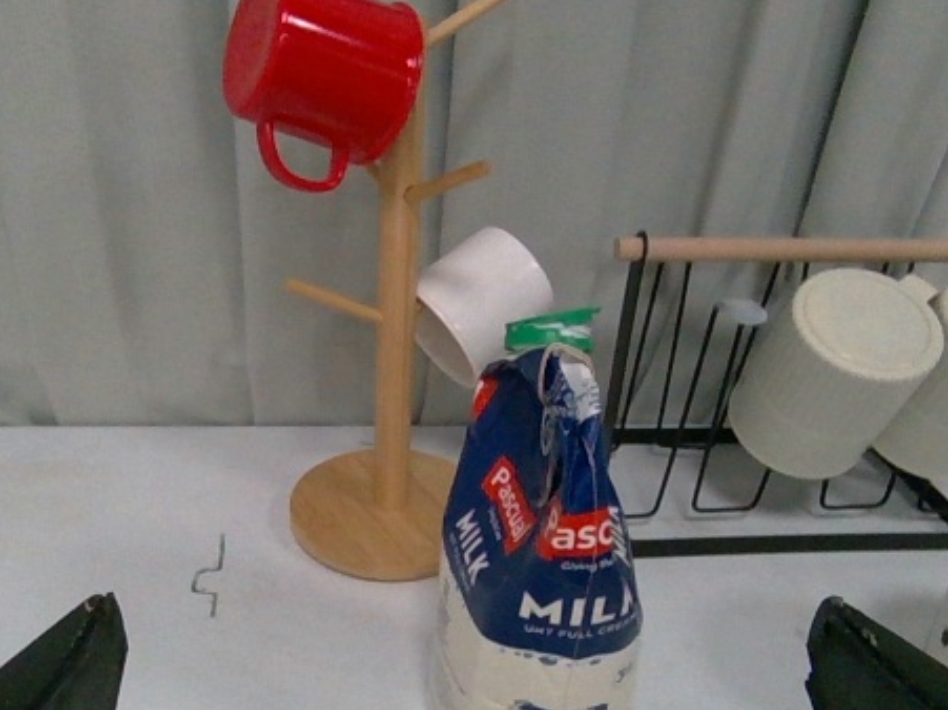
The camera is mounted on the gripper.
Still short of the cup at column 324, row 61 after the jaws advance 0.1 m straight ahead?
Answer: yes
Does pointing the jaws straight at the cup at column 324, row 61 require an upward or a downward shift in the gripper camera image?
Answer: up
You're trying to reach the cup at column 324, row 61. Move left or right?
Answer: left
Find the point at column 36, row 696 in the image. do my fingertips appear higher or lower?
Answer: higher
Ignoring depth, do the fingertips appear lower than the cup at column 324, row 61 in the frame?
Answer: yes
